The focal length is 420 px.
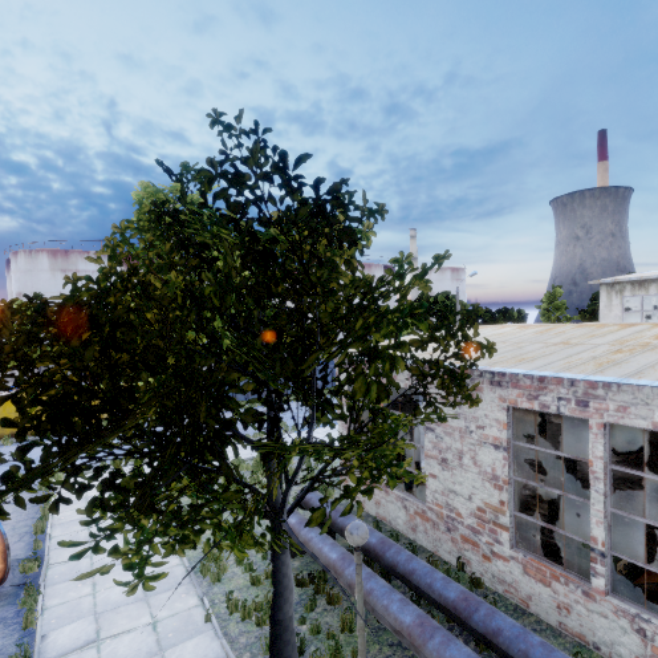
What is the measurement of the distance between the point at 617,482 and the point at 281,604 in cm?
1327

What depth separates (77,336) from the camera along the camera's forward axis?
3.62 meters

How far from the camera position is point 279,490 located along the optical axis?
6.67m

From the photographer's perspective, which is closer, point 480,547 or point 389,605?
point 389,605

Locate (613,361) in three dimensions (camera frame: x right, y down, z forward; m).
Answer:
(5.53, 0.64, 7.85)

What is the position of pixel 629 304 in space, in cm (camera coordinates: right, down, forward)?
(2185, -174, 2946)

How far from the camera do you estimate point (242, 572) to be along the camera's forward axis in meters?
10.6

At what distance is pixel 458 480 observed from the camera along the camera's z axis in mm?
9977

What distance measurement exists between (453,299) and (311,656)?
5538 cm

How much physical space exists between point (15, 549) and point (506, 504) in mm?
13665

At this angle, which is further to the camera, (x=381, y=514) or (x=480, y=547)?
(x=381, y=514)

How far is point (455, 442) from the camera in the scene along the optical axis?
9997mm

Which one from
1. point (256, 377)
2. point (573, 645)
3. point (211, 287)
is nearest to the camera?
point (211, 287)

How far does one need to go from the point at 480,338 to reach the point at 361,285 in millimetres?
10198

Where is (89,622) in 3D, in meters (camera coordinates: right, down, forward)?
(-5.02, 6.23, 9.12)

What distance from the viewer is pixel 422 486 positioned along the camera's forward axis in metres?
14.0

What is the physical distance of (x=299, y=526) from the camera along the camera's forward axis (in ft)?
33.8

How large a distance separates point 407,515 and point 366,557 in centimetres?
203

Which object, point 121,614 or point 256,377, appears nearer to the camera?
point 256,377

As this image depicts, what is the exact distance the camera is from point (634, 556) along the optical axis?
26.5 ft

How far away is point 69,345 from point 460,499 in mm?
9168

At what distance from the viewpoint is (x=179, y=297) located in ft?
22.8

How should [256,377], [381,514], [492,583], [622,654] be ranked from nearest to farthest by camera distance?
1. [256,377]
2. [622,654]
3. [492,583]
4. [381,514]
